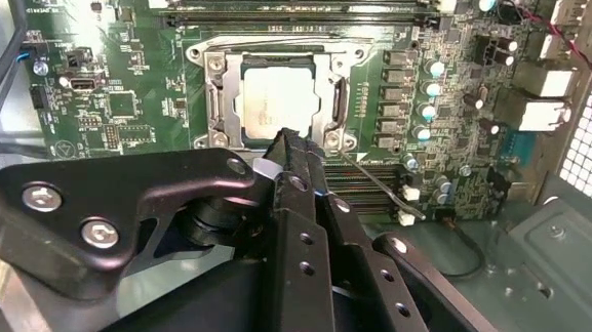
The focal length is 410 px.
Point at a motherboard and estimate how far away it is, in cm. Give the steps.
Location: (389, 47)
Edges: (31, 79), (575, 79)
Size in pixels = 575 - 31 = 544 px
True size ~ 30.2 cm
Distance from the camera = focal length * true size / size in pixels = 410 * 30.2 / 544 = 22.8 cm
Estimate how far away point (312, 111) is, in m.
0.24
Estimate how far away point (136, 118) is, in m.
0.25
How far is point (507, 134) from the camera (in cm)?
26.0
